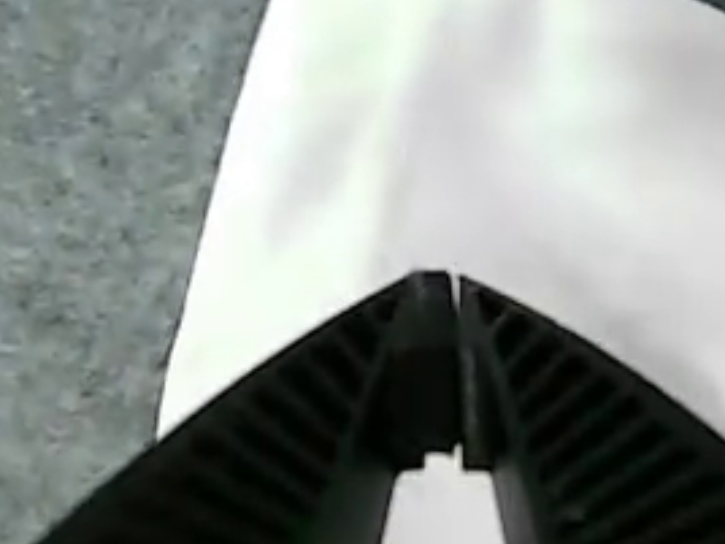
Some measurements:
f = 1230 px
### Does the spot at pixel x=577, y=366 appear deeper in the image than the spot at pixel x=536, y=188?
No.

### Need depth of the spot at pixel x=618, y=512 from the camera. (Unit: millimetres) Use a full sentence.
From the lens, the spot at pixel x=618, y=512 is about 96 mm away.

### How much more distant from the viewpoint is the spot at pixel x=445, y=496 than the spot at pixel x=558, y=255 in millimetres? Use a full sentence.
The camera's distance to the spot at pixel x=445, y=496 is greater than its distance to the spot at pixel x=558, y=255 by 44 mm.

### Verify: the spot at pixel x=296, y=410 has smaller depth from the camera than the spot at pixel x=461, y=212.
Yes.

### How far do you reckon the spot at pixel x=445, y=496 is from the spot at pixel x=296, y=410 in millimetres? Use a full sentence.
In the real scene, the spot at pixel x=445, y=496 and the spot at pixel x=296, y=410 are separated by 107 mm, point to point.

